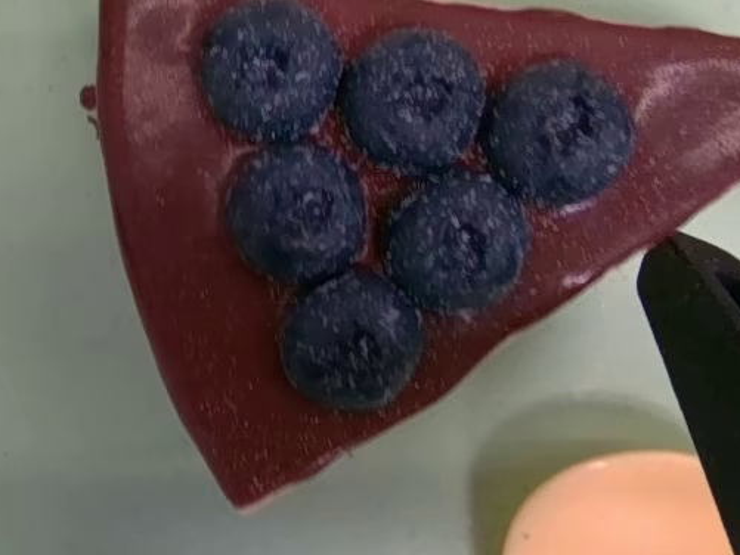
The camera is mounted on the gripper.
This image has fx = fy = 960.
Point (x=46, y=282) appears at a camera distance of 15.6 cm.
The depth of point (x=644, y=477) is 15.2 cm.
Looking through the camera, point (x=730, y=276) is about 12.0 cm away.
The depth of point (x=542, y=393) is 16.1 cm.
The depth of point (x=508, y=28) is 11.6 cm.
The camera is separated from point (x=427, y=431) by 16.1 cm.
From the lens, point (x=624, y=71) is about 11.6 cm away.
